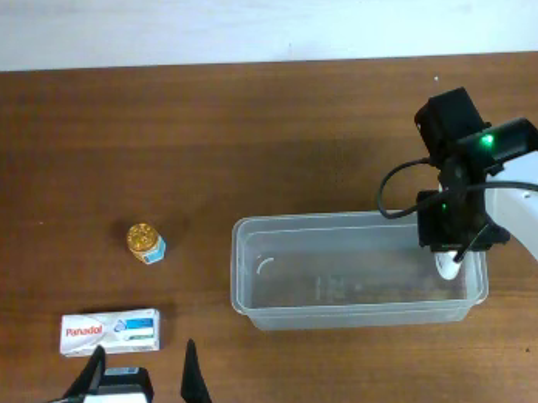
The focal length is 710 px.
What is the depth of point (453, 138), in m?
0.686
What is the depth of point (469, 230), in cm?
75.9
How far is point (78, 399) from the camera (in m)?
0.709
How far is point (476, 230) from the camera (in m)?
0.762
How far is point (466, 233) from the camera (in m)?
0.770
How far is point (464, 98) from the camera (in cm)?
69.9
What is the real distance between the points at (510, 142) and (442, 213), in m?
0.168
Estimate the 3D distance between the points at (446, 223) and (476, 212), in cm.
7.6
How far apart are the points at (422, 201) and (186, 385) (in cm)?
32.6
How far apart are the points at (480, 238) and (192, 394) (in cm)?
35.3
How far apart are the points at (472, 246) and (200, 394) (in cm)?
33.7
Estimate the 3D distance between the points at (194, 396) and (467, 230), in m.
0.333
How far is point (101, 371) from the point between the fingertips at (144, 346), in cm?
5.3
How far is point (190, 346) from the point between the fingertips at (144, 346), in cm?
5.5
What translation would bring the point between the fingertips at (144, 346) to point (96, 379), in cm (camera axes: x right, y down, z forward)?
-5.0, 3.4, -0.7
